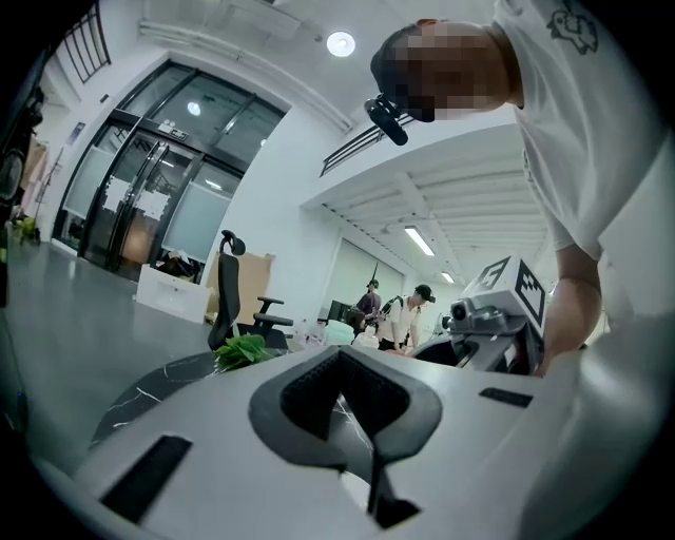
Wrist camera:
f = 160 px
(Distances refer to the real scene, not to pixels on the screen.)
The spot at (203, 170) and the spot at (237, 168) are 0.7 m apart.
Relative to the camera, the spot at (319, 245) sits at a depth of 3.5 m.
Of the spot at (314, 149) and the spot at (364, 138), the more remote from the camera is the spot at (314, 149).
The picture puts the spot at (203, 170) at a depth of 2.2 m.
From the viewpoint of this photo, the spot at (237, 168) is 2.5 m away.
